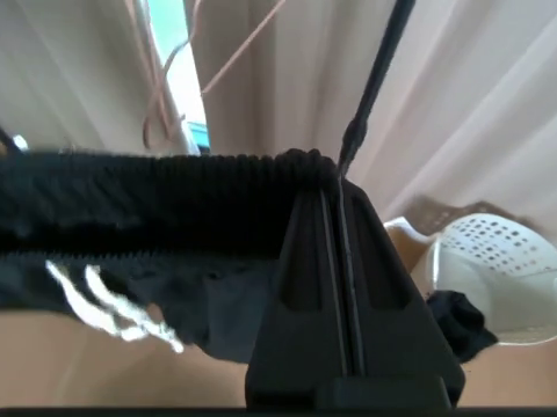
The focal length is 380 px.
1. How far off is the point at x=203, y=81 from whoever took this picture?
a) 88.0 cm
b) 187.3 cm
a
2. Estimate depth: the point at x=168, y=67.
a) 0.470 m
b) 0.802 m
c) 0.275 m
b
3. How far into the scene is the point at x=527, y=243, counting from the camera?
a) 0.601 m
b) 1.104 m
b
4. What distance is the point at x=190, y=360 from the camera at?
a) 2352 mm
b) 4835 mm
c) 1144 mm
c
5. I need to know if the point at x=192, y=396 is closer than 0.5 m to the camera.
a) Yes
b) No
b
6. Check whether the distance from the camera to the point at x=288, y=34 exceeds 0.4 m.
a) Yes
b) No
a
